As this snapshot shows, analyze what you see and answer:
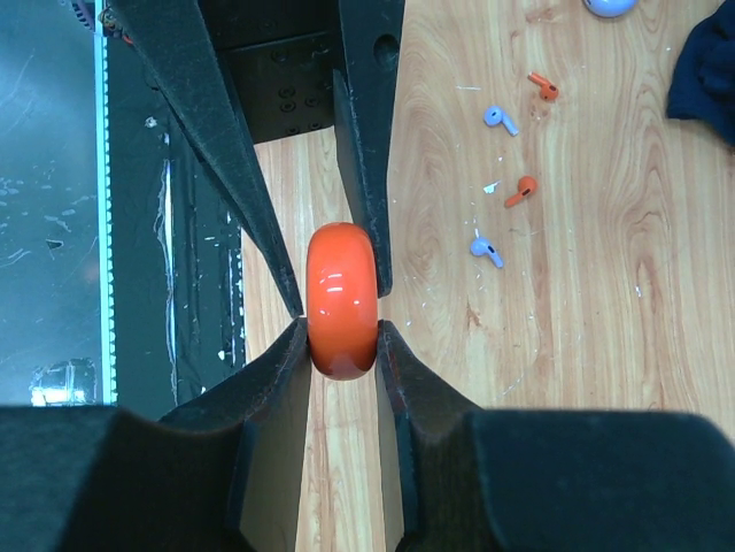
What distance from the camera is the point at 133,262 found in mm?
400

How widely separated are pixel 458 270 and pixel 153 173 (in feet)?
0.949

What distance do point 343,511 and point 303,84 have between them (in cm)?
36.1

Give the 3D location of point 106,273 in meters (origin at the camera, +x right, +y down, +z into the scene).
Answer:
(-0.233, 0.000, 0.400)

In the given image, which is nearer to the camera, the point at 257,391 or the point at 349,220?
the point at 257,391

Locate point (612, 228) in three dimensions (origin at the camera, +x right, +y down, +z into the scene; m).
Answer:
(0.222, -0.040, 0.397)

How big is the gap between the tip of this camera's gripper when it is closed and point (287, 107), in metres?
0.088

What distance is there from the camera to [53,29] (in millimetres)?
410

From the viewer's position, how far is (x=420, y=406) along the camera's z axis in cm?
8.0

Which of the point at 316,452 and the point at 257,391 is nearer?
the point at 257,391

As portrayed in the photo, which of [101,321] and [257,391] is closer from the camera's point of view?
[257,391]

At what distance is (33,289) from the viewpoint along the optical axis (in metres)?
0.400

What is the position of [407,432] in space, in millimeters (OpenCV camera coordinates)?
(6, 22, 62)

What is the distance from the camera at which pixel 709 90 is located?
0.380 meters

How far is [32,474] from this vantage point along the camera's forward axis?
0.031m

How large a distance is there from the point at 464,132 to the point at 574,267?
0.510ft

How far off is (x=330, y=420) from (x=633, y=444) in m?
0.383

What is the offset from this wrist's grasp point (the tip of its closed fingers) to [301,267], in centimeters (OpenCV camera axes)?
(-5.0, -2.5, 25.1)

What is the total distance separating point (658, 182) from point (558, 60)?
0.142 meters

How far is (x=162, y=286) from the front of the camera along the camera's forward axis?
1.310 feet

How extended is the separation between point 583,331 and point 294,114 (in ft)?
1.090

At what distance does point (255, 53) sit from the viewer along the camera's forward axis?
0.141m

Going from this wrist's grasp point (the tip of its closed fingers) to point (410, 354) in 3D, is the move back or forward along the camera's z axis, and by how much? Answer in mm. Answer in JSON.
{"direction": "back", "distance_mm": 37}

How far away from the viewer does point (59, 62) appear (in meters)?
0.408

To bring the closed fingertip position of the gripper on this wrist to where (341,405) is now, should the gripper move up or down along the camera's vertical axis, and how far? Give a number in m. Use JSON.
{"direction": "down", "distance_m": 0.097}
